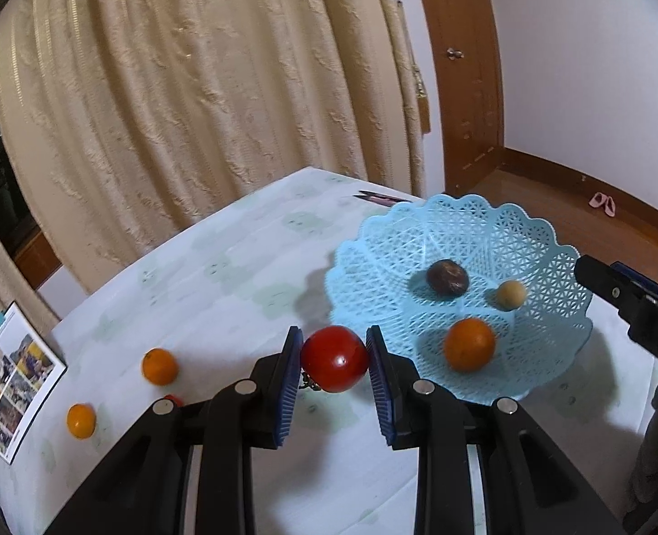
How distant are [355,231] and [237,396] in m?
0.294

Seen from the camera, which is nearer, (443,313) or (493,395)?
(493,395)

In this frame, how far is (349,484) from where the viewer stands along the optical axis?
14.1cm

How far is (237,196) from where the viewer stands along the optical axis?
671 millimetres

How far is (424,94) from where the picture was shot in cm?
101.7

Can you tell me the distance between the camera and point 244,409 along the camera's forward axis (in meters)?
0.069

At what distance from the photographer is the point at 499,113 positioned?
5.377 ft

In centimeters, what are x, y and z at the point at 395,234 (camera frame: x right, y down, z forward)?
(6.5, -3.3, 26.7)

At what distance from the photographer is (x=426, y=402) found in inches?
2.70

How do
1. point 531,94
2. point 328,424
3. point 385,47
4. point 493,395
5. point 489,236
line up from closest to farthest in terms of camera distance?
point 493,395
point 328,424
point 489,236
point 385,47
point 531,94

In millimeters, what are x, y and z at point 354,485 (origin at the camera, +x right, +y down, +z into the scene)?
(16, 142, 140)

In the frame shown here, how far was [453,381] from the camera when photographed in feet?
0.552

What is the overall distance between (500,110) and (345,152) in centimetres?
176.2

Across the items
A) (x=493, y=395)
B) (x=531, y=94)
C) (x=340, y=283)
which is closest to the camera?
(x=493, y=395)

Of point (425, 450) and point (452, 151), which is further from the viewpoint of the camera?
point (452, 151)

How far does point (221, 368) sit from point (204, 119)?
1.873 feet

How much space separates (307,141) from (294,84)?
0.171 meters

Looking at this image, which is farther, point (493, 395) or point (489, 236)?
point (489, 236)

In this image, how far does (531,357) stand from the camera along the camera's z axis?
0.153 meters

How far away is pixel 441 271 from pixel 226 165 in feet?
1.891

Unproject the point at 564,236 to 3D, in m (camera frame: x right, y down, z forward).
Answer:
(1.423, -0.180, 1.225)

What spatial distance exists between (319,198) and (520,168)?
2.284 m

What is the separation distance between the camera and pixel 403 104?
0.807 meters
